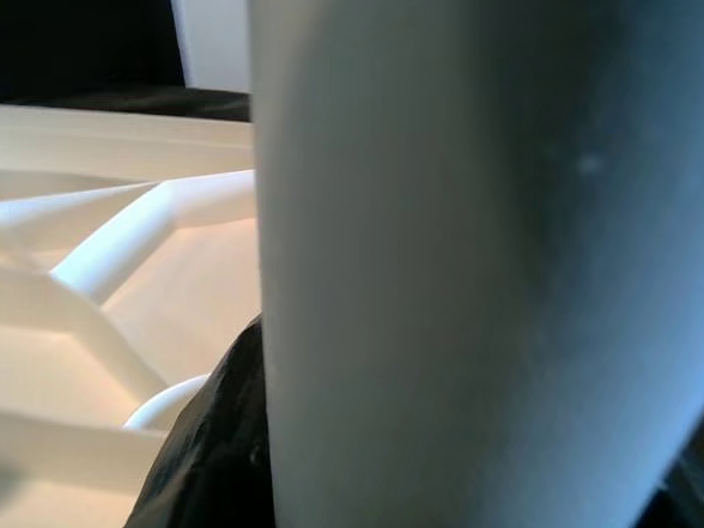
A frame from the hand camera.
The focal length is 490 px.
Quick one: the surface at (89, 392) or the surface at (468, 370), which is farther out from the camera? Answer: surface at (89, 392)
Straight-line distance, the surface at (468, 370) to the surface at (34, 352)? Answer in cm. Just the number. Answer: 20.6
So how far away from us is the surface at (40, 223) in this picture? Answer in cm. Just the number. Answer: 25.2
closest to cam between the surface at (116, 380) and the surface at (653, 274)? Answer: surface at (653, 274)
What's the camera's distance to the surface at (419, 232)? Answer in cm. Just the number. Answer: 4.6
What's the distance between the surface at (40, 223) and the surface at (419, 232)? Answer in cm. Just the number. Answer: 26.7
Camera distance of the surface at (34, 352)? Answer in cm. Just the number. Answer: 19.7
